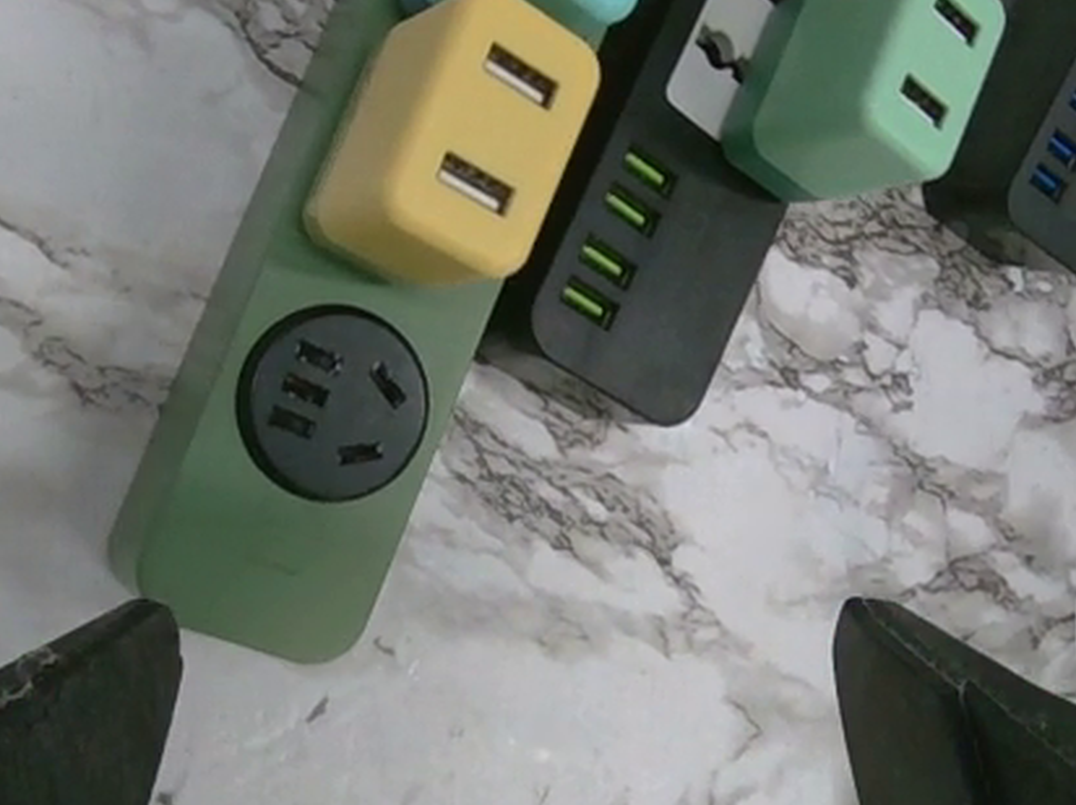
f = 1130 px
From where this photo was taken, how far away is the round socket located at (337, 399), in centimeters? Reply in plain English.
In camera coordinates, the round socket located at (337, 399) has a depth of 20.9 centimetres.
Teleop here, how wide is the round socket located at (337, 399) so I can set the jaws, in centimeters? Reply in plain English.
To fit around the round socket located at (337, 399), the fingers should spread 3.5 centimetres.
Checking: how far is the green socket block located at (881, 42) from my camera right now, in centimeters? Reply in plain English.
The camera sees the green socket block located at (881, 42) at a depth of 20.7 centimetres.
